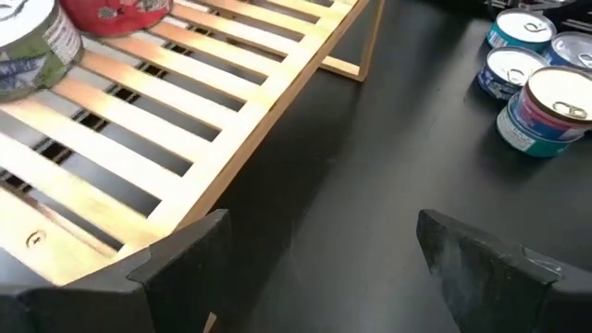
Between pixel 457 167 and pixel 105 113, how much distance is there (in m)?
0.364

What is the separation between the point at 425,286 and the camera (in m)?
0.292

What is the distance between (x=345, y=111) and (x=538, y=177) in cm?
24.8

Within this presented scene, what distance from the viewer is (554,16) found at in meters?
0.488

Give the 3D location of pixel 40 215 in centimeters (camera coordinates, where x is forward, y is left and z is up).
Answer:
(14.9, 13.0, -2.4)

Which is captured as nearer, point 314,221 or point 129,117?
point 129,117

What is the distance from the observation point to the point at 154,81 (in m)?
0.199

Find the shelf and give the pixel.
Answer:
(185, 120)

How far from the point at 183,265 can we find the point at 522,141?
421 millimetres

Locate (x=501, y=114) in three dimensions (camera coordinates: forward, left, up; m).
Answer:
(0.390, -0.267, 0.072)

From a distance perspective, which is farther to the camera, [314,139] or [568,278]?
[314,139]

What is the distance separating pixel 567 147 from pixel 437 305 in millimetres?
282

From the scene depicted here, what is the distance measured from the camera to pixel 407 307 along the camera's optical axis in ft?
0.926

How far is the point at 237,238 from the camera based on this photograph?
1.048ft

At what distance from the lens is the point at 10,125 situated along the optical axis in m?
0.187

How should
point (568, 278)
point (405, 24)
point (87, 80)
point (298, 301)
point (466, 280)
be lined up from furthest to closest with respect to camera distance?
point (405, 24), point (298, 301), point (87, 80), point (466, 280), point (568, 278)

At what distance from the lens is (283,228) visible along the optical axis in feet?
1.065

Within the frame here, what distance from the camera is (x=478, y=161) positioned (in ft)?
1.213
